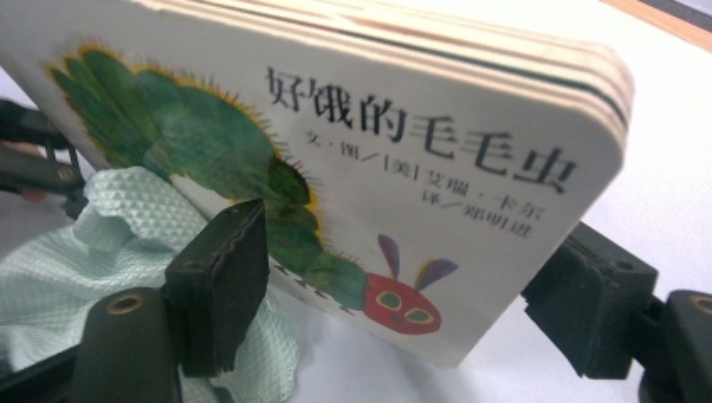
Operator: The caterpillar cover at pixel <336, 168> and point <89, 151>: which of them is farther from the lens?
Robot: point <89, 151>
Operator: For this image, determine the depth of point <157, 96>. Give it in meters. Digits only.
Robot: 0.079
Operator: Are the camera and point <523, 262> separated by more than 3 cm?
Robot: Yes.
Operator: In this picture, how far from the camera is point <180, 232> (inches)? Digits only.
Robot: 4.7
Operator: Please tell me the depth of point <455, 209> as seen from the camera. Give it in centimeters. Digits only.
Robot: 5.9
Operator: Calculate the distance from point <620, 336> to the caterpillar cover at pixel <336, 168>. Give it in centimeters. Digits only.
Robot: 6.2
